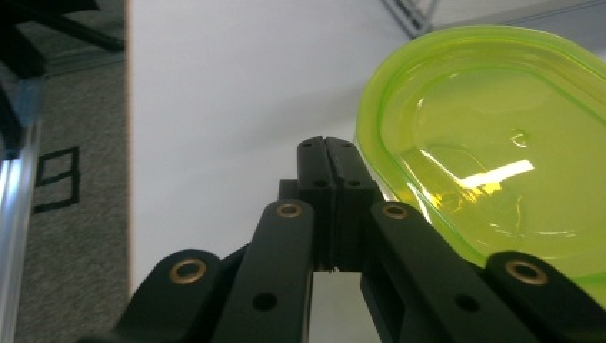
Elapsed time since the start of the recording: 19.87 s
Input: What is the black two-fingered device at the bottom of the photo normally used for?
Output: It is normally used for grasping and holding objects.
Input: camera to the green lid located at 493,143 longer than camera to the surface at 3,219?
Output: No
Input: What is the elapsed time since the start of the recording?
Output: 19.87 seconds
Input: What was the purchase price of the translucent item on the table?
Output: The photo does not show what the item cost, so its price cannot be determined.
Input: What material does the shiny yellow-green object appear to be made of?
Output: It appears to be made of translucent plastic.
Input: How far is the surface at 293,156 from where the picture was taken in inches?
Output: 6.6
